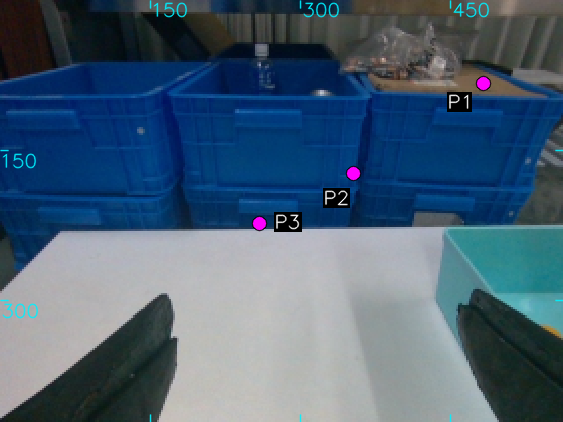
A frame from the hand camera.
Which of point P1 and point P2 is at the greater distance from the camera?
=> point P1
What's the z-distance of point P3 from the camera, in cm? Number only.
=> 65.8
